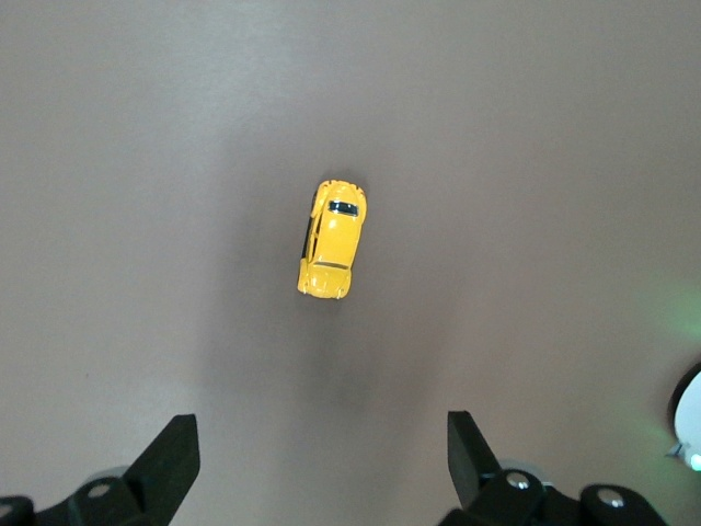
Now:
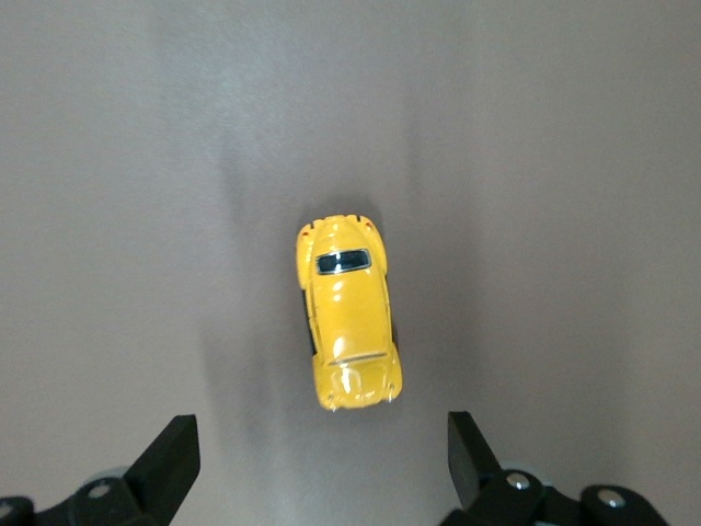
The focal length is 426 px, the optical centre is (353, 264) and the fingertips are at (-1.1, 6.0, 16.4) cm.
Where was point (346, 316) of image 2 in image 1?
[333, 240]
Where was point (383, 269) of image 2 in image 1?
[362, 220]
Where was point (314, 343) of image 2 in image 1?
[307, 250]
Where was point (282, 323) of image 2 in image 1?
[290, 233]
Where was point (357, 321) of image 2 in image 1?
[337, 245]
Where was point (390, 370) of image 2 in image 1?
[344, 281]
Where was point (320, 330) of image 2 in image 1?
[317, 242]
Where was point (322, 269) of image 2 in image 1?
[330, 208]
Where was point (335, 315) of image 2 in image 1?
[328, 237]
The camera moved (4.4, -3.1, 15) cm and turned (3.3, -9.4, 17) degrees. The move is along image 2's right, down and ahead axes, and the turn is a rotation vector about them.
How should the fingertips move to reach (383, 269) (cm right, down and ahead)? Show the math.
In image 1: (362, 220)
Lens distortion: small
Without the rotation = (362, 220) rotated by (-3.3, 9.4, -17) degrees = (422, 233)
Parallax in x = 422 - 383 = 39 px
Pixels from centre = 422 - 353 = 69 px
Depth = (focal length * move right - pixels from centre * move ahead) / parallax = (426 * 4.4 - 69 * 15) / 39 = (1874.4 - 1035) / 39 = 839.4 / 39 = 21.5 cm
Right of the camera = (x - centre x) * depth / focal length = (383 - 353) * 21.5 / 426 = 1.5 cm
Down from the camera = (y - centre y) * depth / focal length = (269 - 264) * 21.5 / 426 = 0.3 cm
Offset = (right, down, depth) - fingertips = (1.5, 0.3, 21.5) - (-1.1, 6.0, 16.4) = (2.6, -5.7, 5.1) cm
Between the fingers? no
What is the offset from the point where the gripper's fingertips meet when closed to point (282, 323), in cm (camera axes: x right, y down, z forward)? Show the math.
In image 1: (290, 233)
Lens distortion: small
Without the rotation = (290, 233) rotated by (-3.3, 9.4, -17) degrees = (357, 267)
Parallax in x = 357 - 282 = 75 px
Pixels from centre = 357 - 353 = 4 px
Depth = (focal length * move right - pixels from centre * move ahead) / parallax = (426 * 4.4 - 4 * 15) / 75 = (1874.4 - 60) / 75 = 1814.4 / 75 = 24.2 cm
Right of the camera = (x - centre x) * depth / focal length = (282 - 353) * 24.2 / 426 = -4.0 cm
Down from the camera = (y - centre y) * depth / focal length = (323 - 264) * 24.2 / 426 = 3.4 cm
Offset = (right, down, depth) - fingertips = (-4.0, 3.4, 24.2) - (-1.1, 6.0, 16.4) = (-2.9, -2.6, 7.8) cm
Between the fingers? no
